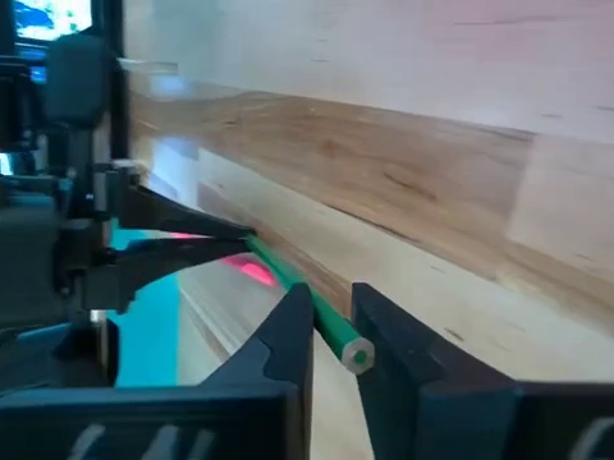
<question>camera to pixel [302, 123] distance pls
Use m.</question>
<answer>0.189 m</answer>
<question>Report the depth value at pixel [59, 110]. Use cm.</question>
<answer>17.7 cm</answer>
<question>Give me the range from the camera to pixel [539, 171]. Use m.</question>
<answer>0.108 m</answer>
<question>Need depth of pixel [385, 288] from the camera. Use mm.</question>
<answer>157 mm</answer>
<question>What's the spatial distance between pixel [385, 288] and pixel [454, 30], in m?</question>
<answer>0.089 m</answer>
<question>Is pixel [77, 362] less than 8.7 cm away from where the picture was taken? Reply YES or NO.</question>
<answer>NO</answer>
